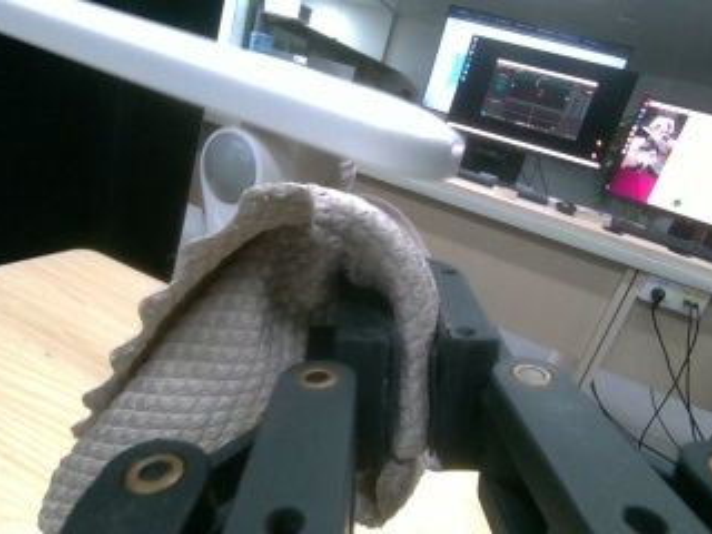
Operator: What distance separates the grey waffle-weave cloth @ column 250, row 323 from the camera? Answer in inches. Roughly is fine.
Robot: 3 in
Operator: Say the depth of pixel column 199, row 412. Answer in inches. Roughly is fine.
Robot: 3 in
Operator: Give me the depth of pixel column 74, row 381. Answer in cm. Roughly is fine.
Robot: 44 cm
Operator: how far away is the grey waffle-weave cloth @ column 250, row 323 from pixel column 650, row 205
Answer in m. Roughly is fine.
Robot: 1.99 m
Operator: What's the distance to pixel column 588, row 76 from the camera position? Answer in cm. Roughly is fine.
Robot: 175 cm
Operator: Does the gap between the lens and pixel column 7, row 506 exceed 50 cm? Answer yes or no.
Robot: No
